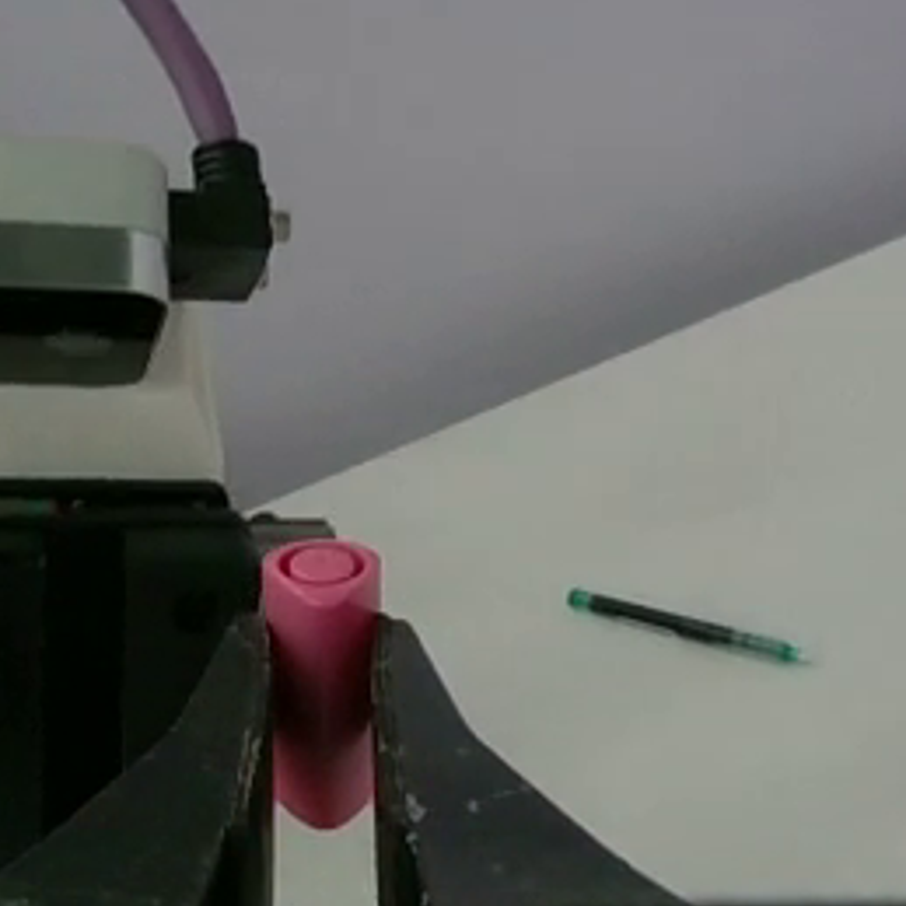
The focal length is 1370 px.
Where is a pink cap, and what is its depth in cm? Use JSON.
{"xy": [320, 624], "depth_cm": 13.9}
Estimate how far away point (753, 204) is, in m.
0.866
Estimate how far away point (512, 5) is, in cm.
76.0
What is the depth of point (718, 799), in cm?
55.4
